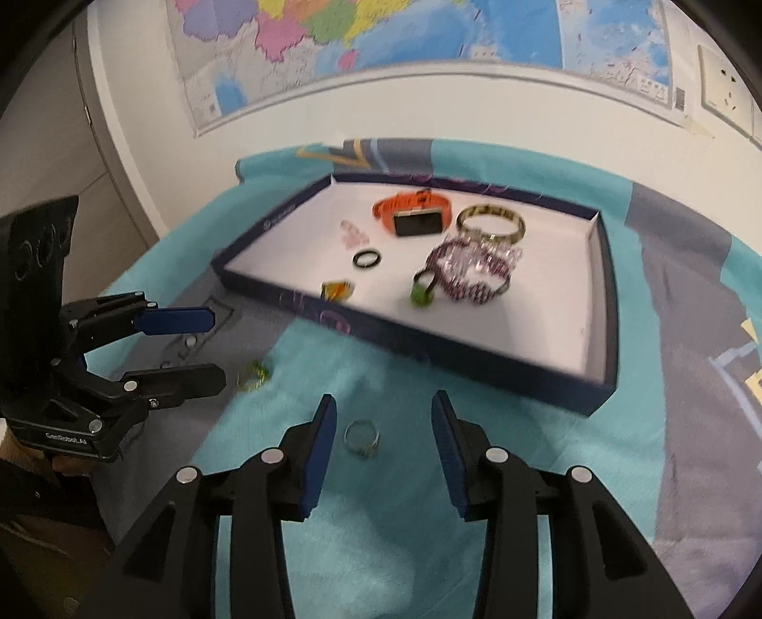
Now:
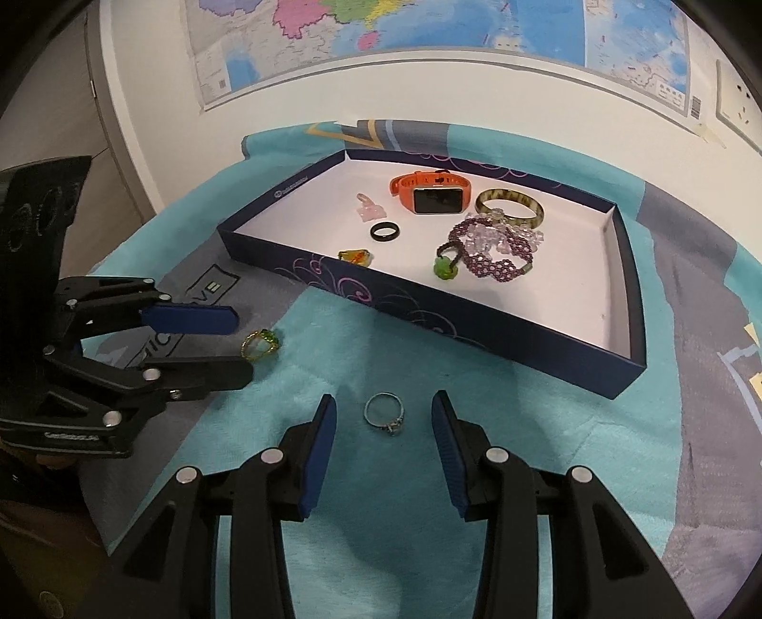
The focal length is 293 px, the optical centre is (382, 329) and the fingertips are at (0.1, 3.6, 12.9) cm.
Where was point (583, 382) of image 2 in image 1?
[557, 401]
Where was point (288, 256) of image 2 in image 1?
[274, 291]
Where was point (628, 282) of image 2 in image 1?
[608, 293]
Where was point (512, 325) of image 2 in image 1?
[483, 353]
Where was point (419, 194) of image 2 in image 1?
[399, 218]
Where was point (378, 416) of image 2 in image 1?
[356, 440]
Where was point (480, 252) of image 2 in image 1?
[457, 275]
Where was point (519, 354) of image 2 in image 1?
[492, 379]
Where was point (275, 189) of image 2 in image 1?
[264, 219]
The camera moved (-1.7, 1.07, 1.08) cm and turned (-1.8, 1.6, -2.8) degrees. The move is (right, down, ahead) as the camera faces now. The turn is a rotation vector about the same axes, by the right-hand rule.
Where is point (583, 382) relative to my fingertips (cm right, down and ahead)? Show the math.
Match in image 1: (557, 401)
Lens distortion: too large to triangulate
Depth by eye ≈ 11.8 cm
Right of the camera ≈ 9.9 cm
Down from the camera ≈ 2.6 cm
From the fingertips = (right, down, depth) - fingertips = (9.9, 2.6, 11.8) - (0.1, 3.6, 12.9) = (9.8, -1.0, -1.1) cm
Between the fingers? no
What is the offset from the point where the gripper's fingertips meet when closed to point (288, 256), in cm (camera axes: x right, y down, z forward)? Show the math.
Match in image 1: (274, 291)
Lens distortion: small
Corrected for the turn = (274, 291) rotated by (1.8, -1.6, 2.8) degrees = (266, 276)
Parallax in x = 266 - 288 = -22 px
Pixels from centre = 266 - 382 = -116 px
Depth = (focal length · move right - pixels from centre · move ahead) / parallax = (293 · (-1.7) - (-116) · 1.08) / (-22) = (-498.1 - (-125.28)) / (-22) = -372.82 / (-22) = 16.9 cm
Right of the camera ≈ -5.8 cm
Down from the camera ≈ -4.5 cm
From the fingertips = (right, down, depth) - fingertips = (-5.8, -4.5, 16.9) - (0.1, 3.6, 12.9) = (-5.9, -8.1, 4.0) cm
Between the fingers? no
